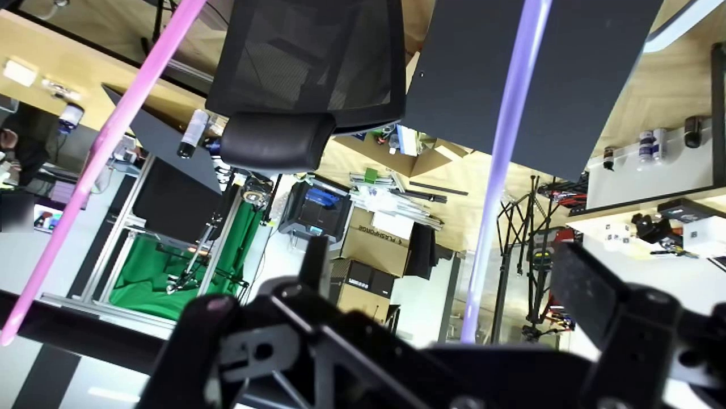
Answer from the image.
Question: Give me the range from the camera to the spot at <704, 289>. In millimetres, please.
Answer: 1590 millimetres

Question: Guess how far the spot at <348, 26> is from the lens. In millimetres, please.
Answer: 985 millimetres

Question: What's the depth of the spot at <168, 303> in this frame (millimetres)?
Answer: 3738 millimetres

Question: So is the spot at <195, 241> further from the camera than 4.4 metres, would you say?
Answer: No

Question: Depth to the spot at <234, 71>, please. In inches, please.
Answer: 41.0 inches

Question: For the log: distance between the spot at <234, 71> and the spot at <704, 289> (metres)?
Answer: 1.833 metres

